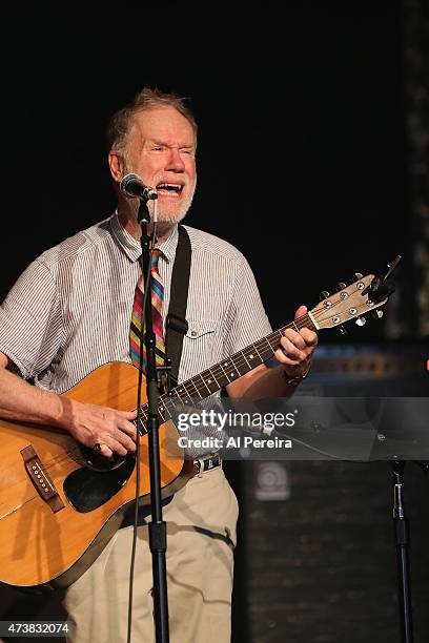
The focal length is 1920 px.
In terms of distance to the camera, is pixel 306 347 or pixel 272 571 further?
pixel 272 571

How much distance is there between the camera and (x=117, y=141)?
24.6 ft

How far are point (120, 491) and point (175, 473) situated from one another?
0.21 m

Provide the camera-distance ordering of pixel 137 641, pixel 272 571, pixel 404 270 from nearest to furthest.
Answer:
pixel 137 641, pixel 272 571, pixel 404 270

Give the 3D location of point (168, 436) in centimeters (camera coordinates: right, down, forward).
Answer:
(-15, 39, 645)

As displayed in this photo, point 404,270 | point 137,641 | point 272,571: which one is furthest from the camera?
point 404,270

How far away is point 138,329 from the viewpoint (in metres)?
6.86

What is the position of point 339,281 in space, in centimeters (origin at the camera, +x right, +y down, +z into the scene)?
(67, -22, 1030)

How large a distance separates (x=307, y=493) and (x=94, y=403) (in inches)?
104

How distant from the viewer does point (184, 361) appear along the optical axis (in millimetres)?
6949

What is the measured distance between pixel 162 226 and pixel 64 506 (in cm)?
128

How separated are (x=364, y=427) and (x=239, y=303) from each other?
114cm

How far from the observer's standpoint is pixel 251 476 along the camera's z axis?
905 centimetres

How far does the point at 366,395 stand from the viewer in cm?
902

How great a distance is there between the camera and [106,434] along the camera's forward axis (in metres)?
6.37

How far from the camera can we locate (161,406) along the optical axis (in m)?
6.56

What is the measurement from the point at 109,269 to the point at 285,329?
0.91 m

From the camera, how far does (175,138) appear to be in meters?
7.21

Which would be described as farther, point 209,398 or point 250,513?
point 250,513

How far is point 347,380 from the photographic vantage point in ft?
30.0

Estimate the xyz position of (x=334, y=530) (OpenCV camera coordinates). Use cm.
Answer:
(57, 98, 900)

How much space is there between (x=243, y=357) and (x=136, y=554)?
2.53ft

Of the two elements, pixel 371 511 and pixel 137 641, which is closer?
pixel 137 641
